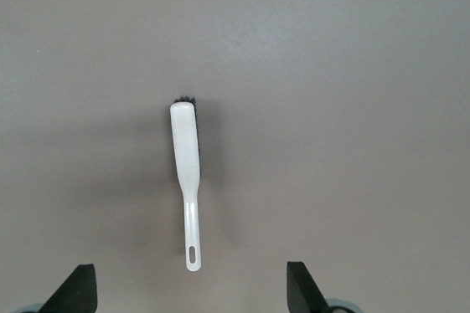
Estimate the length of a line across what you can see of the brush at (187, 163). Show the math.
Real span ≈ 28.0 cm
Edges: (181, 102), (198, 269)
Apparent span = √((198 - 181)² + (269 - 102)²) = 168 px
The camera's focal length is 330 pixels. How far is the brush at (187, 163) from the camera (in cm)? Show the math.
Distance from the camera = focal length × real span / apparent span = 330 × 28.0 / 168 = 55.0 cm
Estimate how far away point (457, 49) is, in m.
0.520
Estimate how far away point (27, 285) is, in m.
0.641
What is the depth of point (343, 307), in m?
0.122
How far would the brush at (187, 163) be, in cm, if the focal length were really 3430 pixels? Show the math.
Distance from the camera = focal length × real span / apparent span = 3430 × 28.0 / 168 = 571.7 cm
